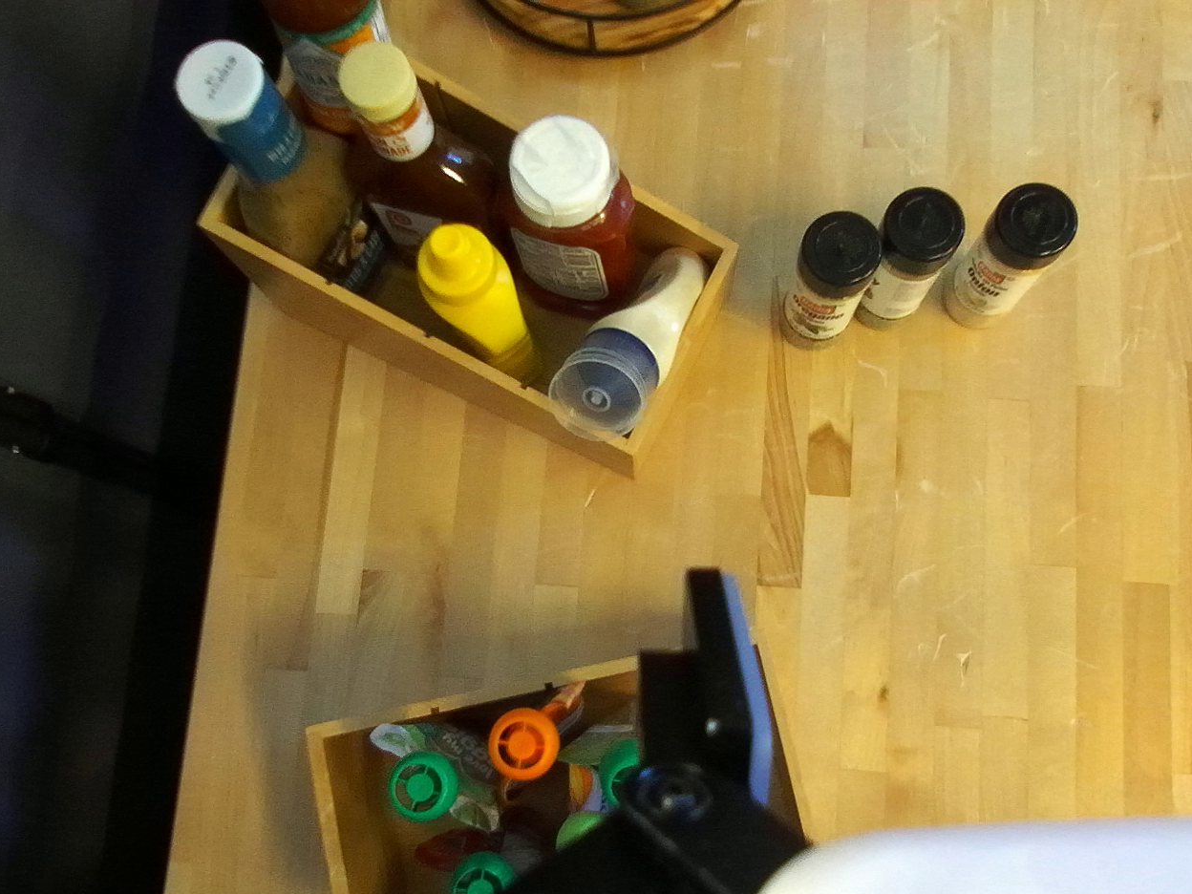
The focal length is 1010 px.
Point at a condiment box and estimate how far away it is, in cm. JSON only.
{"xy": [386, 324], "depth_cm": 57.2}
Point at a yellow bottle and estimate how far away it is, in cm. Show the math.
Position in the image: (468, 287)
Edge pixels: (456, 327), (512, 281)
Size in pixels = sqrt((512 - 456)**2 + (327 - 281)**2) = 72 px
True size ~ 3.9 cm
Distance from the camera = focal length * true size / size in pixels = 1010 * 3.9 / 72 = 54.7 cm
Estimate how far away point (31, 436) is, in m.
0.708
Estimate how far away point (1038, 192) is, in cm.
55.3
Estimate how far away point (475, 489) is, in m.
0.654
